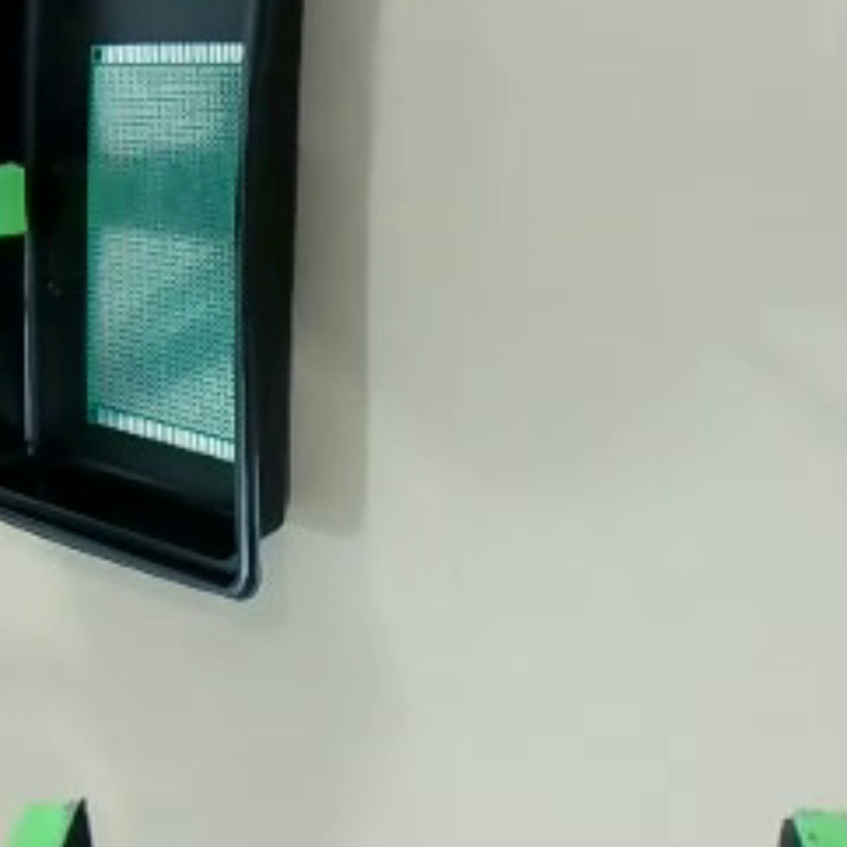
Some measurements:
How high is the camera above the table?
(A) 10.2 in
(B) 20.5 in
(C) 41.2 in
A
